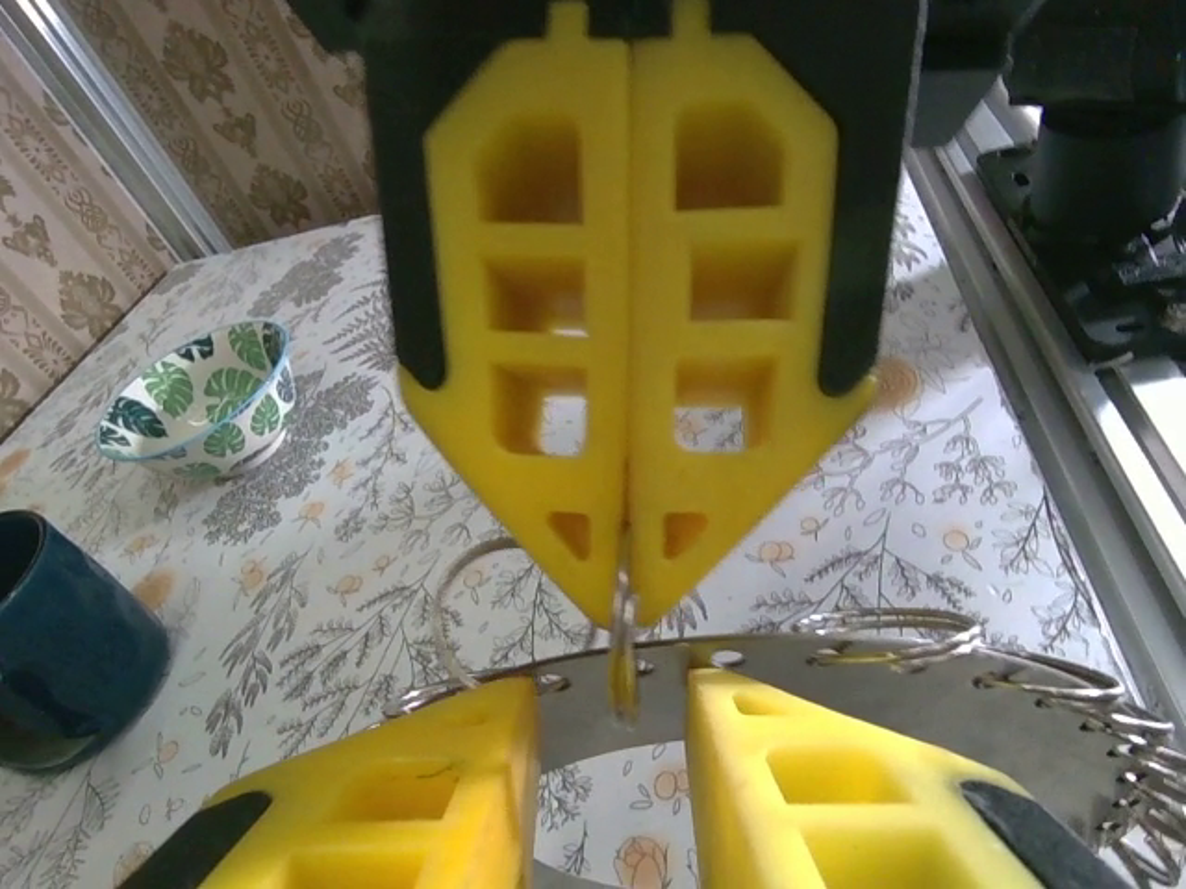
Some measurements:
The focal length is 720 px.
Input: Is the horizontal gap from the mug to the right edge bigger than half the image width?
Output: yes
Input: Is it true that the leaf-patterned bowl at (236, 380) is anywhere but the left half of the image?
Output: no
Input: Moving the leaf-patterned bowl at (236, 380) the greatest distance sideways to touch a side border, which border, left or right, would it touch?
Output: right
